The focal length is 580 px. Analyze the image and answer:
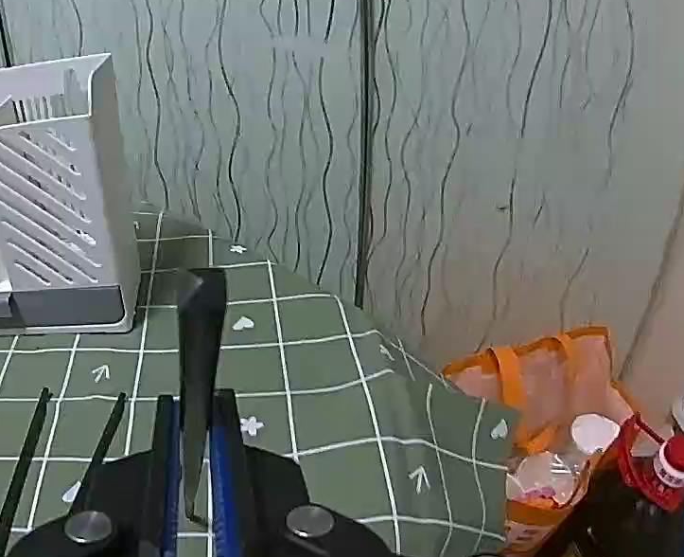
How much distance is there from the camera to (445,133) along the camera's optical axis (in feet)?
2.132

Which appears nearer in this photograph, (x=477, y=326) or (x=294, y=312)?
(x=294, y=312)

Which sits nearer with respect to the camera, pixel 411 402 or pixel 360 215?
pixel 411 402

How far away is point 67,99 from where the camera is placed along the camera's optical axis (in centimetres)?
36.7

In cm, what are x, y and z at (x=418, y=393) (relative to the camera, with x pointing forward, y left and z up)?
(36.9, -5.1, -7.3)

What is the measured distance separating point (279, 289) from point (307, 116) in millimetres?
283

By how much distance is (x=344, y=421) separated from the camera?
1.119ft

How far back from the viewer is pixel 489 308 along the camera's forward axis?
0.780 m

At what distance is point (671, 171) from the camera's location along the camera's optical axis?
2.165 feet

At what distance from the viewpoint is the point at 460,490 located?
34.5 cm

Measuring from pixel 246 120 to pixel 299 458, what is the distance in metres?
0.458

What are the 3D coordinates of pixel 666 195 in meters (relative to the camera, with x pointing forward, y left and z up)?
(0.678, -0.437, 0.103)

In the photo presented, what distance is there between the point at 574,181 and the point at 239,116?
41.7cm

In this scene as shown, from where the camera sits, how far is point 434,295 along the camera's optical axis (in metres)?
0.772

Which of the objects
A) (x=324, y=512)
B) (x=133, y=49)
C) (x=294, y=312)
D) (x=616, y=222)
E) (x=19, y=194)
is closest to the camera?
(x=324, y=512)

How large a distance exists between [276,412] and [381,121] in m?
0.403

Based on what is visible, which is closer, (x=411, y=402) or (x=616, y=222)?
(x=411, y=402)

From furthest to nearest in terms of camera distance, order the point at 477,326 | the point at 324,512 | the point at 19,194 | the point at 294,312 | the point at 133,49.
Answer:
the point at 477,326
the point at 133,49
the point at 294,312
the point at 19,194
the point at 324,512

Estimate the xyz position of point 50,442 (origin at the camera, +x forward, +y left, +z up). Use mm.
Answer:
(306, 169, -100)

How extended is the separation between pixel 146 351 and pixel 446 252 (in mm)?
449

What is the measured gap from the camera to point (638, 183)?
672mm

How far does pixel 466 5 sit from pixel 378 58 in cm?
11.7

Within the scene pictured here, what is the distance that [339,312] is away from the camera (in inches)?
17.20
